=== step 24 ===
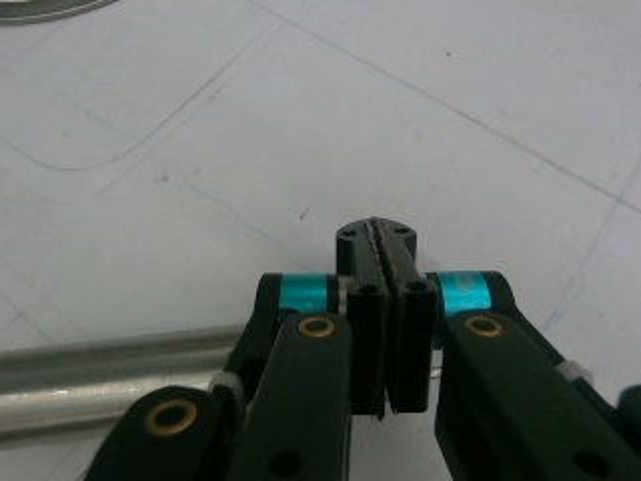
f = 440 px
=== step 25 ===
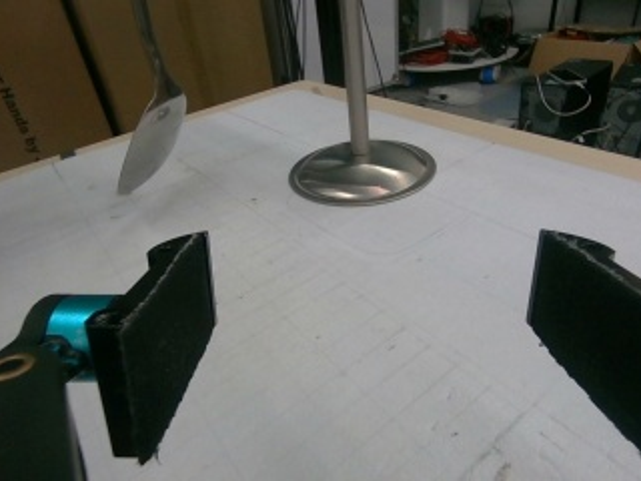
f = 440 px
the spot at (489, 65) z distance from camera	270.3 cm.
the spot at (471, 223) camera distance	34.1 cm.
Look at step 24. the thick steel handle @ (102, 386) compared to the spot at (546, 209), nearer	The thick steel handle @ (102, 386).
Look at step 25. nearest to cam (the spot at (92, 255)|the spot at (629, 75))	The spot at (92, 255).
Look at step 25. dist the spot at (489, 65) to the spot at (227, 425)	296.9 cm.
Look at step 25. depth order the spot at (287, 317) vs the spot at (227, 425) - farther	The spot at (287, 317).
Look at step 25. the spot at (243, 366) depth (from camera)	25.1 cm.
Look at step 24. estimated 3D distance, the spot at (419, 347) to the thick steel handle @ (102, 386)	7.2 cm.
